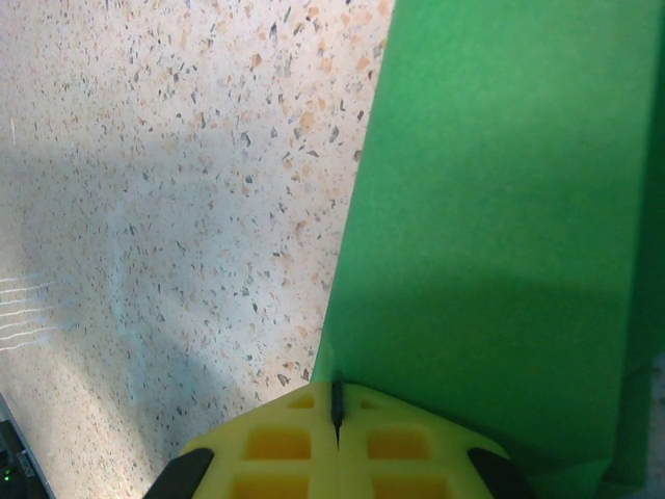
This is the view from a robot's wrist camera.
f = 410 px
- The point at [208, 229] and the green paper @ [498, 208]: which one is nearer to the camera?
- The green paper @ [498, 208]
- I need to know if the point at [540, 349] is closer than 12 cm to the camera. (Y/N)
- Y
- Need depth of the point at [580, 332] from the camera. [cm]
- 6.0 cm
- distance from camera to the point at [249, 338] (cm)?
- 11.9 cm
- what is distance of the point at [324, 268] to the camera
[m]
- 0.095 m
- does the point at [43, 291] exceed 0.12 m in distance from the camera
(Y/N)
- Y
